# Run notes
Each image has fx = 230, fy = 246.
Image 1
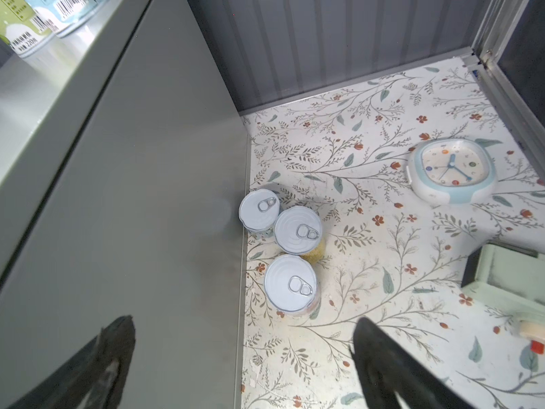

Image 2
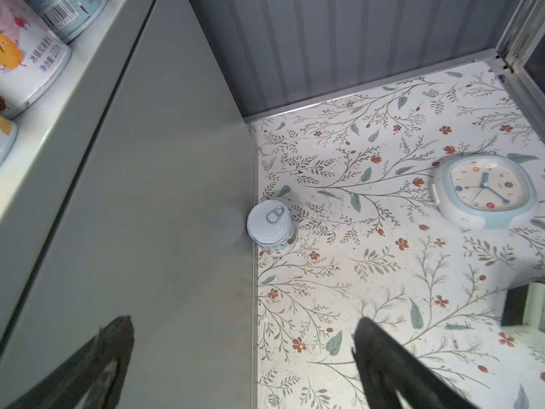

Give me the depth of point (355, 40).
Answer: Approximately 47.8 cm
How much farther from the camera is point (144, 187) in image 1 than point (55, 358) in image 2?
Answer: 9.9 cm
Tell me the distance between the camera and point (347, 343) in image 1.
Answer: Approximately 33.6 cm
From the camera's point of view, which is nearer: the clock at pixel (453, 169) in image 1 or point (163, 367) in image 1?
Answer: Point (163, 367) in image 1
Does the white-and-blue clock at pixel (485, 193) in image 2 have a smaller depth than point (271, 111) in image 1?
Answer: Yep
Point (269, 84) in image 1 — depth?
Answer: Approximately 59.4 cm
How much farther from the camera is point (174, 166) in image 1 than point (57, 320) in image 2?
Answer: 14.6 cm
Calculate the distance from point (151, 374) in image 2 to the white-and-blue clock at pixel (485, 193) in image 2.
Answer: Approximately 43.8 cm
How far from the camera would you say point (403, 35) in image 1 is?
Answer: Approximately 51.7 cm
